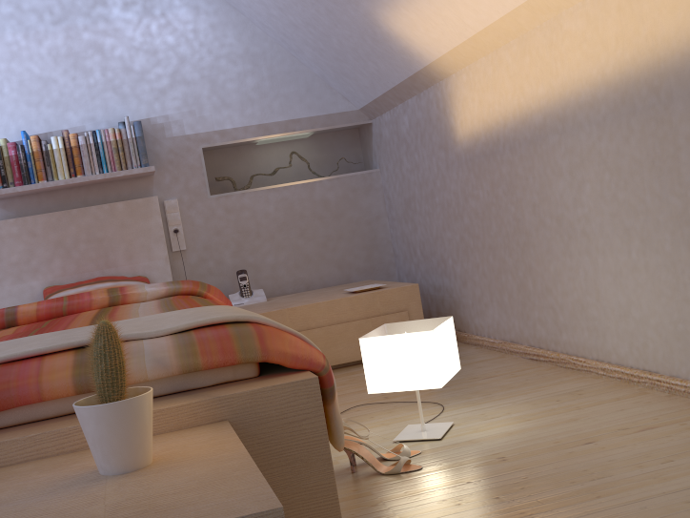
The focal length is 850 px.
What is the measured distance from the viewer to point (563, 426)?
7.97ft

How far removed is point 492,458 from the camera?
2235 mm

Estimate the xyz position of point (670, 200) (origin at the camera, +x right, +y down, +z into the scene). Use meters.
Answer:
(0.93, -0.17, 2.50)

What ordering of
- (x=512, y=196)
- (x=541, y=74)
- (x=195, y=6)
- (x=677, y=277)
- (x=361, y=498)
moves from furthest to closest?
(x=195, y=6)
(x=512, y=196)
(x=541, y=74)
(x=677, y=277)
(x=361, y=498)

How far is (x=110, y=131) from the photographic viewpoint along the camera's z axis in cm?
443

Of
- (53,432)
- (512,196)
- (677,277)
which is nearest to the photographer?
(53,432)

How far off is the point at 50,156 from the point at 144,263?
0.75m

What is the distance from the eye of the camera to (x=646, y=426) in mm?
2306

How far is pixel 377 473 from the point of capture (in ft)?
7.38

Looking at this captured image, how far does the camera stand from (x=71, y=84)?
4569mm

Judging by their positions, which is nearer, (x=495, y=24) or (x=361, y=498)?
(x=361, y=498)

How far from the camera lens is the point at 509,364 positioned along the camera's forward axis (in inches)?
135

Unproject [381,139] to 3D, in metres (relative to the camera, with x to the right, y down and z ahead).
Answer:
(0.21, -0.68, 4.89)

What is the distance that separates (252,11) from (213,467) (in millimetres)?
3708

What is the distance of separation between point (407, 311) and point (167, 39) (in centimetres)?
206

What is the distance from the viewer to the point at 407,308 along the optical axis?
407cm

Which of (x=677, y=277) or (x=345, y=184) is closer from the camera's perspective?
(x=677, y=277)

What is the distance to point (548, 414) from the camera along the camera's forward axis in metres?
2.59

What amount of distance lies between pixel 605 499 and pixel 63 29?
152 inches

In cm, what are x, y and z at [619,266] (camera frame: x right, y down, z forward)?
(89, 3, 280)

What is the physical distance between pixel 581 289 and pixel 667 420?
2.58 ft

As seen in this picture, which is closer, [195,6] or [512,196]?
[512,196]

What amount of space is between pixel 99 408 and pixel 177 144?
345 centimetres
